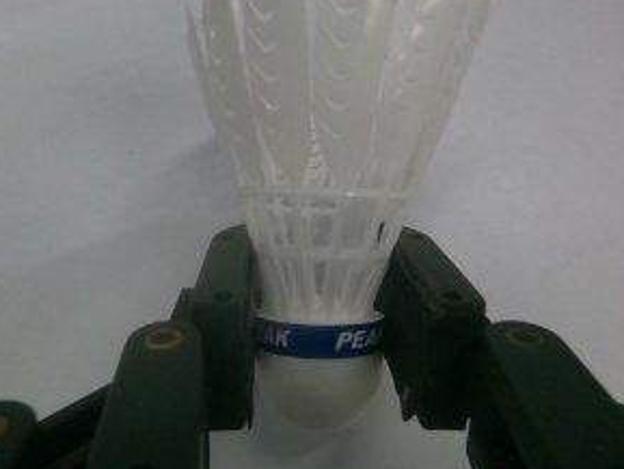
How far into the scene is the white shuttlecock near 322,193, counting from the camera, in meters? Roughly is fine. About 0.07 m from the camera.
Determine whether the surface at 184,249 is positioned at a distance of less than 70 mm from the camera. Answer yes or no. no
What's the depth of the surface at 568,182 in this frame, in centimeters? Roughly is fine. Depth: 16 cm.
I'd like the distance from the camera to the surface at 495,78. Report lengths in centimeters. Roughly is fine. Maybe 17 cm.
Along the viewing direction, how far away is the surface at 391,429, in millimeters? Approximately 117 mm.
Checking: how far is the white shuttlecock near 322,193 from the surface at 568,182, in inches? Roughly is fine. ~5 in
